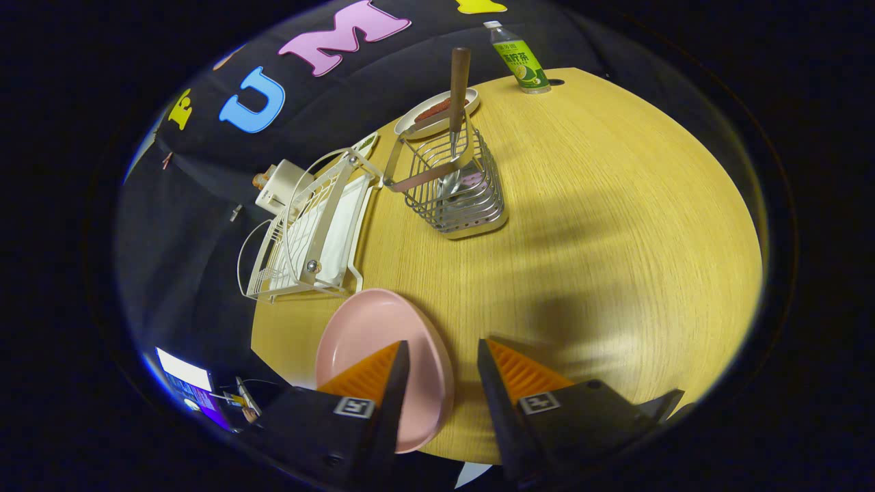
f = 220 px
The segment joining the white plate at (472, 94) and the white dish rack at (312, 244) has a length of 45.4 cm.
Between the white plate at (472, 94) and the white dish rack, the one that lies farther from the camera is the white plate.
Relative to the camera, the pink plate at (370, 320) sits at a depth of 24.1 cm.
